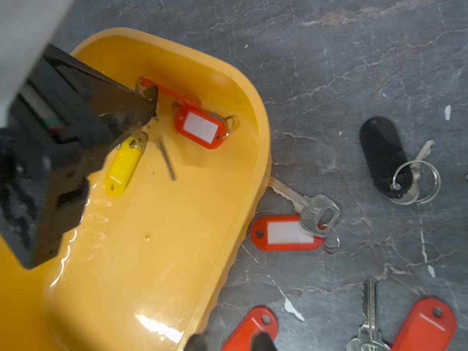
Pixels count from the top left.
<question>False or true: from the camera, it is false that the labelled red tag at (x=201, y=125) is right of the yellow tag at (x=124, y=165)?</question>
<answer>False.</answer>
<question>Suppose the picture is rotated 270 degrees counterclockwise. Is the box at (x=96, y=320) then in the top or bottom half?</question>
<answer>Top.</answer>
<question>Which side edge of the image, right or left, would the box at (x=96, y=320) reach if pushed sideways along the longest route out?</question>
<answer>Right.</answer>
<question>Suppose the labelled red tag at (x=201, y=125) and the yellow tag at (x=124, y=165) swapped positions. From the camera's view, which side of the labelled red tag at (x=201, y=125) would the yellow tag at (x=124, y=165) sit on, right or left?</question>
<answer>Right.</answer>
